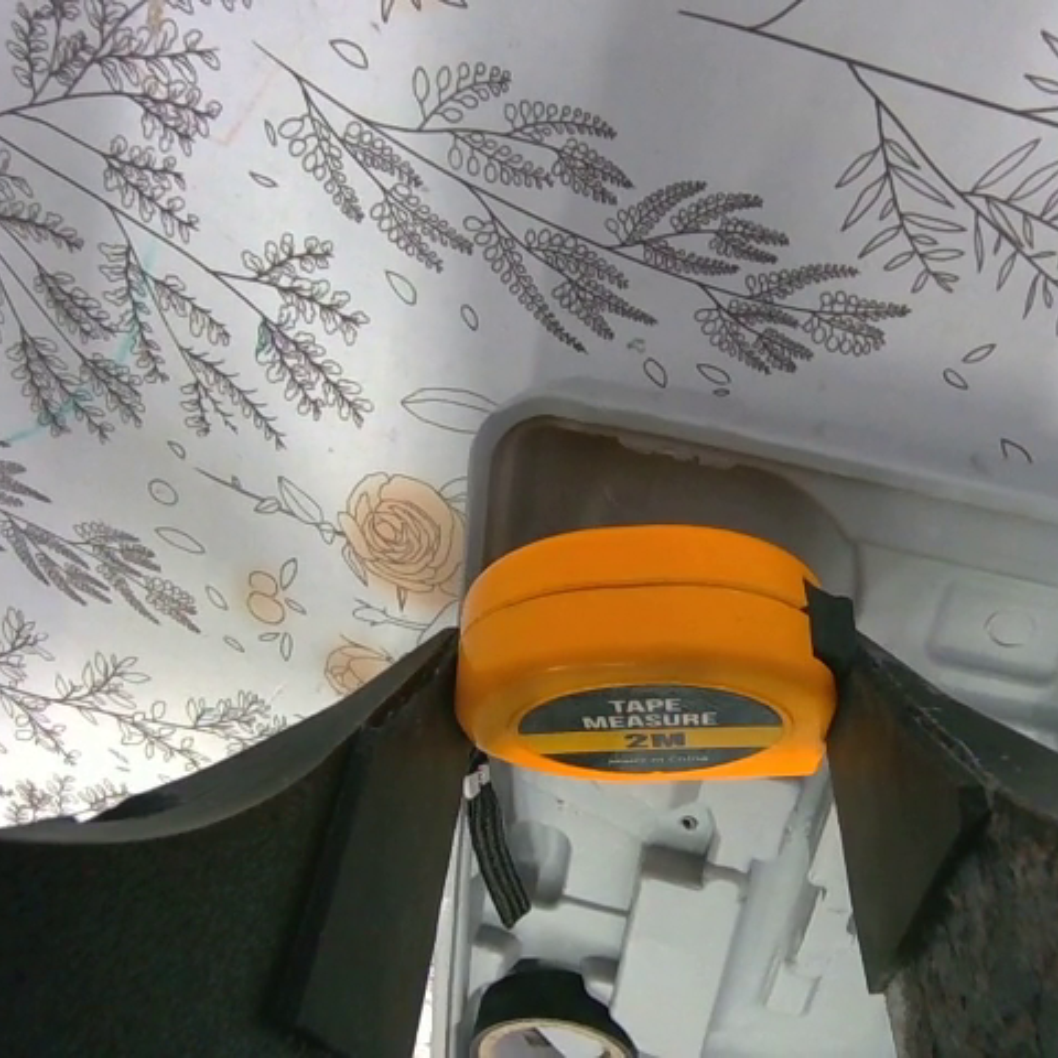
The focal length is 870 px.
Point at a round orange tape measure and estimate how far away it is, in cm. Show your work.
Location: (633, 651)
Edge pixels: (459, 652), (812, 652)
Apparent span = 812 − 459 = 353 px
Actual span ≈ 5.0 cm
Depth = focal length × actual span / apparent span = 870 × 5.0 / 353 = 12.3 cm
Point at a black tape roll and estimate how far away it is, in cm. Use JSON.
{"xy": [541, 1012], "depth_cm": 20.3}
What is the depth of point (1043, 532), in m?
0.129
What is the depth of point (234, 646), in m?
0.197
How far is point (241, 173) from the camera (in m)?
0.148
